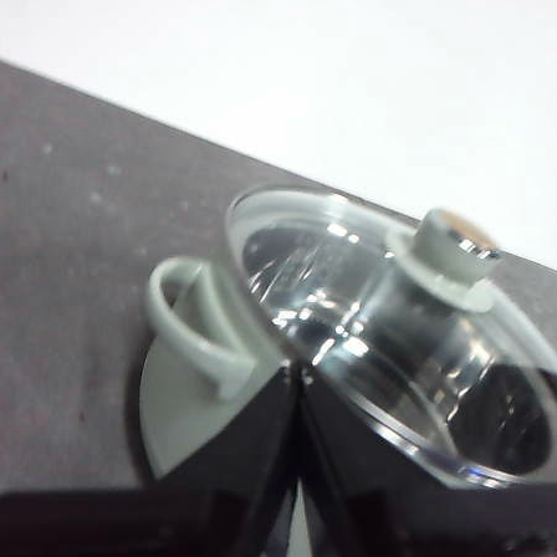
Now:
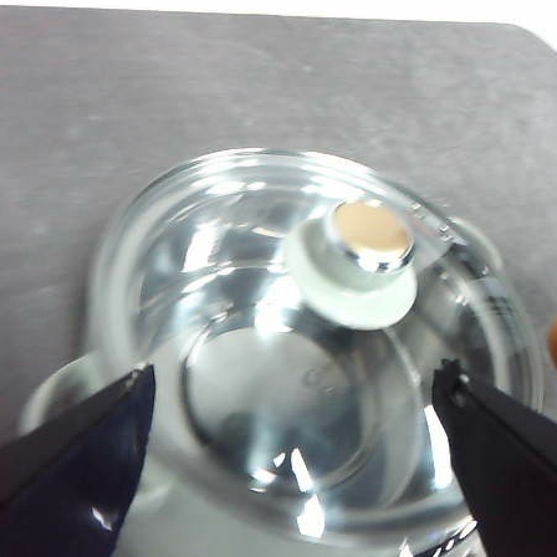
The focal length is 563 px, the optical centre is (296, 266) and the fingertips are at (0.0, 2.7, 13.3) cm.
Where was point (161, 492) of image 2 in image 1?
[250, 363]
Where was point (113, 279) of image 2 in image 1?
[239, 225]
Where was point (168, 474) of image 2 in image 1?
[265, 346]
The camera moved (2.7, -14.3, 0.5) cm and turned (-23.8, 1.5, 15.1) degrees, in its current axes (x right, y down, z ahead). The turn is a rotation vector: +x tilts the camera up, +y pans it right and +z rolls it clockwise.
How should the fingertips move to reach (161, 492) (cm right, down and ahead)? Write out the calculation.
Same point in image 1: (250, 363)
Lens distortion: small
With the camera's turn undone = (250, 363) rotated by (23.8, -1.5, -15.1) degrees = (230, 139)
Disparity in y = 139 − 492 = -353 px
Pixels from centre = 139 − 266 = -127 px
Depth = (focal length × move down − pixels from centre × move ahead) ÷ disparity = (563 × (-14.3) − (-127) × 0.5) ÷ (-353) = (-8050.9 − (-63.5)) ÷ (-353) = -7987.4 ÷ (-353) = 22.6 cm
Right of the camera = (x − centre x) × depth ÷ focal length = (161 − 296) × 22.6 ÷ 563 = -5.4 cm
Down from the camera = (y − centre y) × depth ÷ focal length = (492 − 266) × 22.6 ÷ 563 = 9.1 cm
From the fingertips = (right, down, depth) − fingertips = (-5.4, 9.1, 22.6) − (0.0, 2.7, 13.3) = (-5.4, 6.4, 9.3) cm
Is that point where the fingertips would close? no
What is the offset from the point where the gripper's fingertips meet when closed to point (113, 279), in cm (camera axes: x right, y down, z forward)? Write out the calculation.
Same point in image 1: (239, 225)
Lens distortion: small
With the camera's turn undone = (239, 225) rotated by (23.8, -1.5, -15.1) degrees = (173, -9)
Disparity in y = -9 − 279 = -288 px
Pixels from centre = -9 − 266 = -275 px
Depth = (focal length × move down − pixels from centre × move ahead) ÷ disparity = (563 × (-14.3) − (-275) × 0.5) ÷ (-288) = (-8050.9 − (-137.5)) ÷ (-288) = -7913.4 ÷ (-288) = 27.5 cm
Right of the camera = (x − centre x) × depth ÷ focal length = (113 − 296) × 27.5 ÷ 563 = -8.9 cm
Down from the camera = (y − centre y) × depth ÷ focal length = (279 − 266) × 27.5 ÷ 563 = 0.6 cm
From the fingertips = (right, down, depth) − fingertips = (-8.9, 0.6, 27.5) − (0.0, 2.7, 13.3) = (-8.9, -2.1, 14.2) cm
Is that point where the fingertips would close? no
